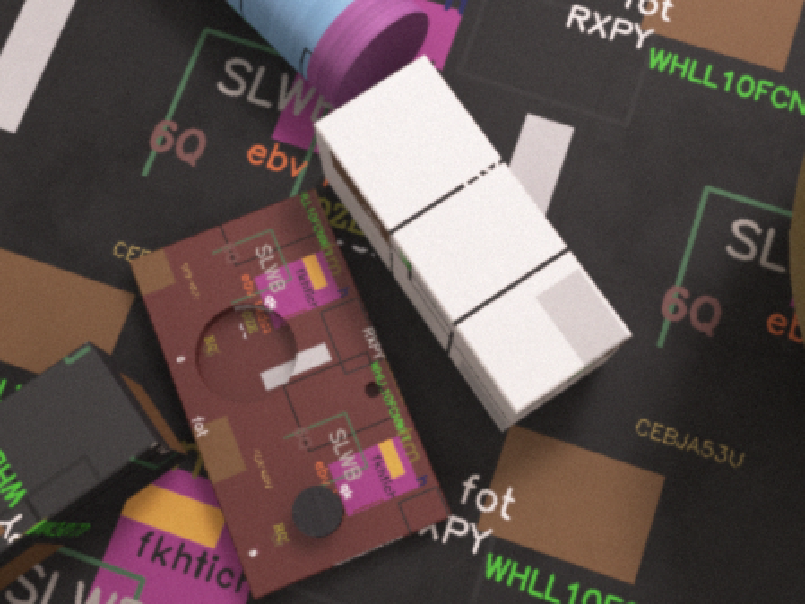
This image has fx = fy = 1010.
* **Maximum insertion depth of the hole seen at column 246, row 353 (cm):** 0.7 cm
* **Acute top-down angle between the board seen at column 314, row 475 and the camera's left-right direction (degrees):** 67 deg
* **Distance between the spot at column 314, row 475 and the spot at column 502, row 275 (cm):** 9.6 cm
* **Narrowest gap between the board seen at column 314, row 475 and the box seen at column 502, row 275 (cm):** 0.7 cm
